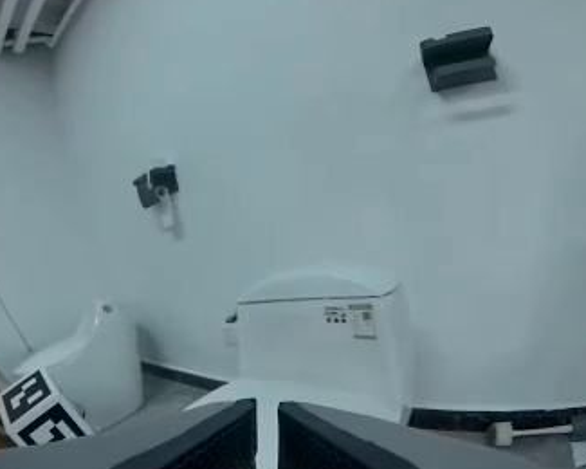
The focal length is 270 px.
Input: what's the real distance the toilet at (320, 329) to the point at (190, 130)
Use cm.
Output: roughly 88.8 cm
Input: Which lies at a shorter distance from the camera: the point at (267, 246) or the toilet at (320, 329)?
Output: Pretty sure it's the toilet at (320, 329).
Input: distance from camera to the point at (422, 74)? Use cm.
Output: That's 63.8 cm.
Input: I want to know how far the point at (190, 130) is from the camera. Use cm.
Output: I'd estimate 100.4 cm.
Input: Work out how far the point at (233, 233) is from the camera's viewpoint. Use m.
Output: Somewhere near 0.991 m.
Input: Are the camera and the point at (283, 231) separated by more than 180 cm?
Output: No
